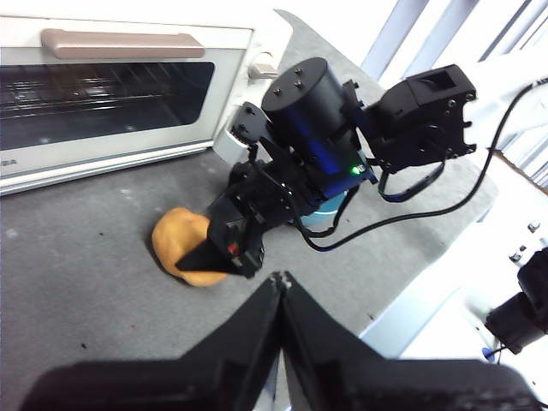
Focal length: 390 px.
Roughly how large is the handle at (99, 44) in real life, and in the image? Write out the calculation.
Real size ≈ 13.0 cm
Edge pixels: (42, 44), (199, 44)
Size in pixels = 199 − 42 = 157 px
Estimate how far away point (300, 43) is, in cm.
102.7
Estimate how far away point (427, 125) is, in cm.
30.6
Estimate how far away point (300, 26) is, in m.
1.115
